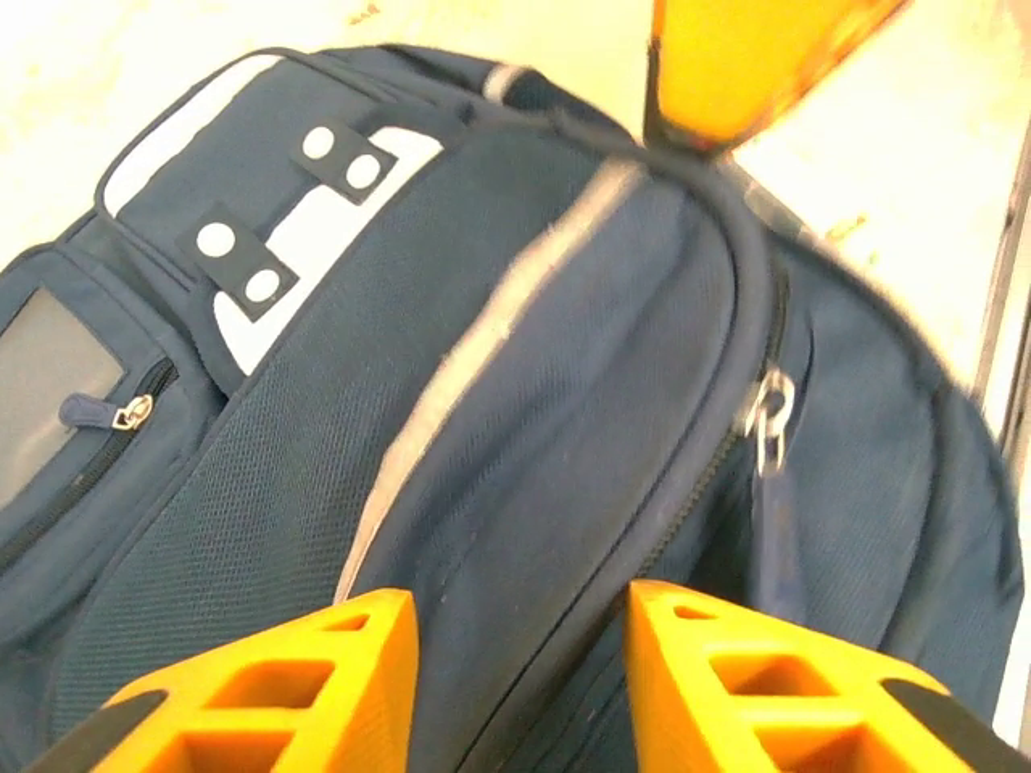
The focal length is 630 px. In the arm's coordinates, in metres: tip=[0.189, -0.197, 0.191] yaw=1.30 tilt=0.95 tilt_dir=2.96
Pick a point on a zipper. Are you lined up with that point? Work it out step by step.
Zipper: at (81, 411)
Where the gripper would land if lowered straight down: (568, 678)
Offset right in the image ≈ -0.179 m
Offset up in the image ≈ 0.088 m
Image right, in the arm's axes = (cos(yaw), sin(yaw)) = (cos(1.30), sin(1.30)) = (0.267, 0.964)
Image up, in the arm's axes = (-sin(yaw), cos(yaw)) = (-0.964, 0.267)
Move = offset right * image right + offset up * image up = -0.179 * (0.267, 0.964) + 0.088 * (-0.964, 0.267) = (-0.133, -0.149) m
Goal = tip + move = (0.189, -0.197) + (-0.133, -0.149) = (0.056, -0.346) m
Length of the move = sqrt((-0.133)^2 + (-0.149)^2) = 0.200 m
Lined up (within 0.02 m)? 0.200 >= 0.02, so no
